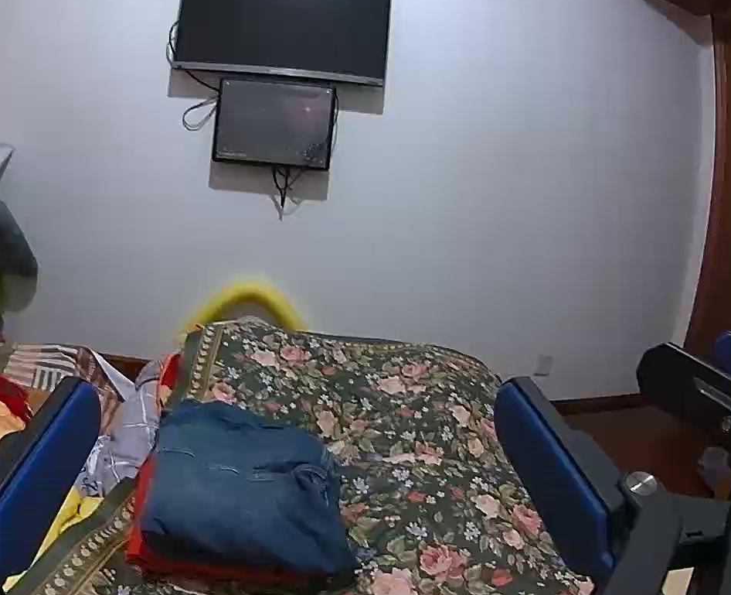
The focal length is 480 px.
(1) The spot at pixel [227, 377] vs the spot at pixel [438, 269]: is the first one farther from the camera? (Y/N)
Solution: N
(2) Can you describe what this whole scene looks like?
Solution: A room with a pale wall has a dark screen mounted on it, with a smaller dark panel and loose cables below. In front is a surface covered in a dark floral fabric, with folded denim on top and a jumble of other fabrics to the left. Blue and black gripper parts show at both sides of the view.
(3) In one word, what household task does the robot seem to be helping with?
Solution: Folding
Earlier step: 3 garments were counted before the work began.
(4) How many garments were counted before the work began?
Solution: 3 garments were counted before the work began.
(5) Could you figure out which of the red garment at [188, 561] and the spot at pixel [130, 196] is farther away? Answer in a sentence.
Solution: The spot at pixel [130, 196] sits farther back.
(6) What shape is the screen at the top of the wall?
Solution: It is rectangular.
